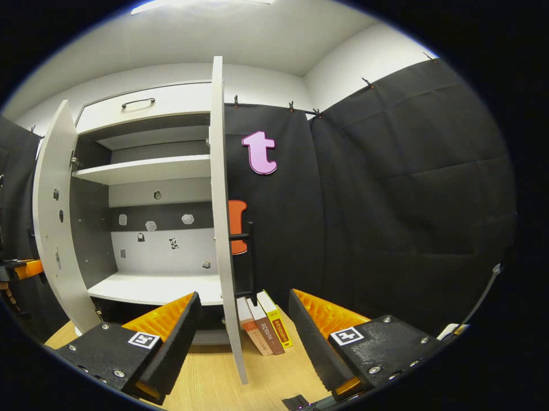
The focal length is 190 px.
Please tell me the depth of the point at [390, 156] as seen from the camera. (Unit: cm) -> 68.8 centimetres
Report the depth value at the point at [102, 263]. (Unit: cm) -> 41.5 centimetres
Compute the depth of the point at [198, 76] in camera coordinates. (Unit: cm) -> 130.9 centimetres
